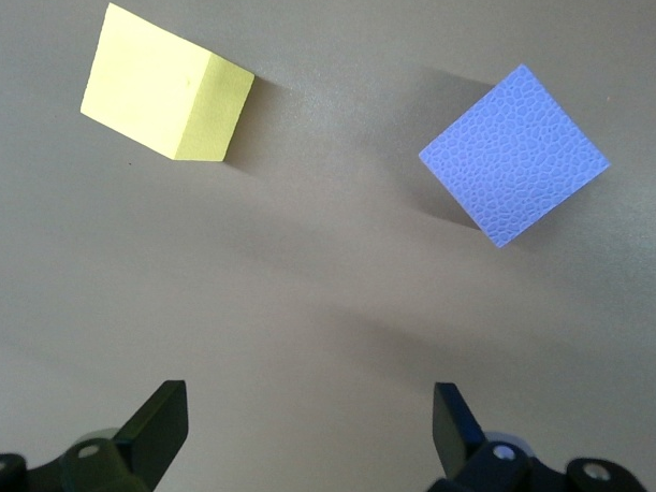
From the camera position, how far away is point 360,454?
11.87 inches

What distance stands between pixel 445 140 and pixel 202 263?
19.0cm

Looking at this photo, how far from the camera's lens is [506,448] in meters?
0.104

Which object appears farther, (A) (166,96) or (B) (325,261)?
(B) (325,261)

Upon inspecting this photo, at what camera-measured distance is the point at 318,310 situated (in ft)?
0.941

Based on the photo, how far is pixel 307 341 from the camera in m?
0.293

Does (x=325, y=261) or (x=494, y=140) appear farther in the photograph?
(x=325, y=261)

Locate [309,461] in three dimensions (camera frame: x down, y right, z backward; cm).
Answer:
(16.3, -1.4, -31.2)

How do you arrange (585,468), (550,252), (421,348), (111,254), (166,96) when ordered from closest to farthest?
(585,468), (166,96), (550,252), (421,348), (111,254)

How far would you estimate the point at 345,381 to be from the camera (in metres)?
0.293

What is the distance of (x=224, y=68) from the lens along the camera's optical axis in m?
0.230

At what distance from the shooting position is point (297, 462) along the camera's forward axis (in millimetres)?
314

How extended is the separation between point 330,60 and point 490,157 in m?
0.122

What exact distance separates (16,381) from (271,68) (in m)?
0.341

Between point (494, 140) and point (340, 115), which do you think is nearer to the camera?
point (494, 140)

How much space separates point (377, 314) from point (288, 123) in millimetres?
138

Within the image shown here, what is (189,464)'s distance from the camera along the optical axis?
33.8 centimetres

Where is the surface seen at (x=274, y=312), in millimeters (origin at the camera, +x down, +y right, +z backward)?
(47, -38, -294)

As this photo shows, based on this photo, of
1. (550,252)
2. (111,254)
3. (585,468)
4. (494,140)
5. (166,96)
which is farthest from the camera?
(111,254)

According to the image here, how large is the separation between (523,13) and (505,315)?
176mm

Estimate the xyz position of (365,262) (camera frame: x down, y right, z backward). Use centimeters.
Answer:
(1.1, 2.5, -27.3)

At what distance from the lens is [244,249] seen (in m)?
0.291

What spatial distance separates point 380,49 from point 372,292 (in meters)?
0.151
